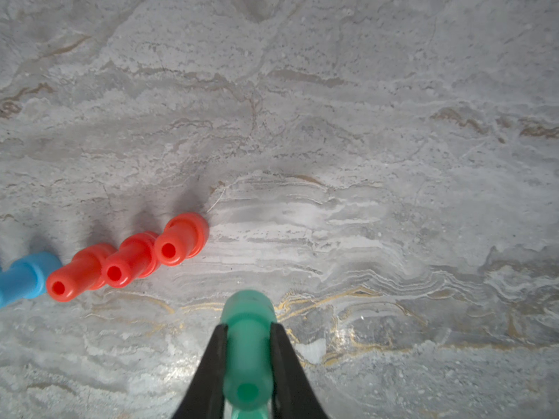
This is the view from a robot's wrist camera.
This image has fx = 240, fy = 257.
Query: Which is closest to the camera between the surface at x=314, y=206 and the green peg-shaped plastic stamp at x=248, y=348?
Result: The green peg-shaped plastic stamp at x=248, y=348 is nearer the lens.
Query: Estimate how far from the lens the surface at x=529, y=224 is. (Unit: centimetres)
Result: Around 17.0cm.
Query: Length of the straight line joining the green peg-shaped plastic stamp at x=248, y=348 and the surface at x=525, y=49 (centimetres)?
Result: I'd say 21.5cm.
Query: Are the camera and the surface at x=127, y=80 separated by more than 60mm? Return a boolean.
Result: true
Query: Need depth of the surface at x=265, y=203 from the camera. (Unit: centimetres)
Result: Estimated at 15.6cm.
